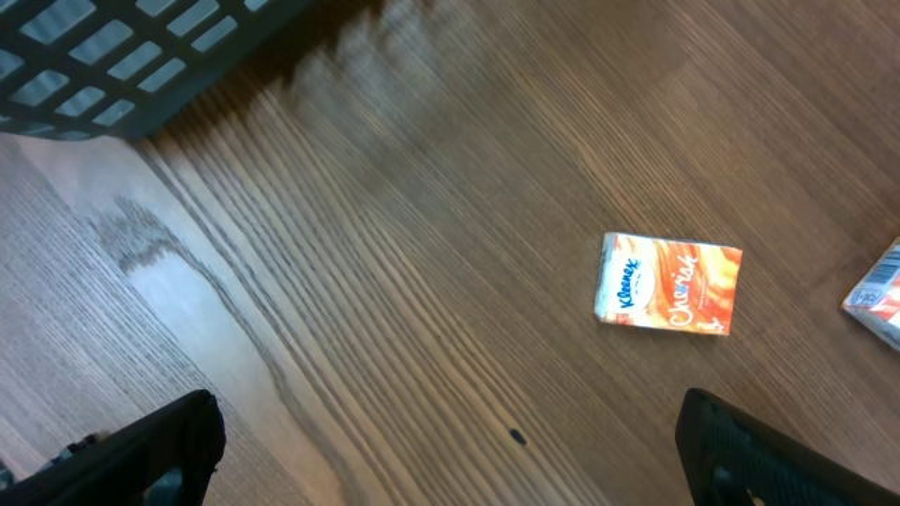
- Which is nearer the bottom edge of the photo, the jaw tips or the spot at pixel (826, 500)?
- The spot at pixel (826, 500) is nearer the bottom of the photo than the jaw tips.
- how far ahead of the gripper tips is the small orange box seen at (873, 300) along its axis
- 0.153 m.
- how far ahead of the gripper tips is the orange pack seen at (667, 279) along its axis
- 0.153 m.
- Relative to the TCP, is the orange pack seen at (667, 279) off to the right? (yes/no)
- yes
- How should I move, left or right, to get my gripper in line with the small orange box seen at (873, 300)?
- Right, I think.
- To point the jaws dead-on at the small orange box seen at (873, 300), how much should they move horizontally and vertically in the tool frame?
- The gripper should go 0.245 m to the right and 0.067 m down.
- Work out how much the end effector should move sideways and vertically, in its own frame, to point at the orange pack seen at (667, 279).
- To line the gripper up with the orange pack seen at (667, 279) in its own frame, it should move 0.122 m to the right and 0.053 m down.
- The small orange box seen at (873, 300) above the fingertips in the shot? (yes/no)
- Yes.
